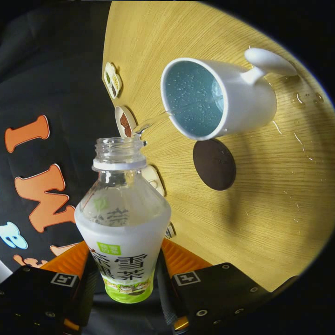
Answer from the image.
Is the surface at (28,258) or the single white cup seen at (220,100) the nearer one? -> The single white cup seen at (220,100) is nearer the lens.
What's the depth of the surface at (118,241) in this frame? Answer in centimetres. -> The depth is 7.3 centimetres.
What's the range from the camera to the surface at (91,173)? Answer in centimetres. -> It's about 63.3 centimetres away.
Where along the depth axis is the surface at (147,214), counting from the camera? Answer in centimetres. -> Roughly 8.4 centimetres.
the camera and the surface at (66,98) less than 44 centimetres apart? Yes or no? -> no
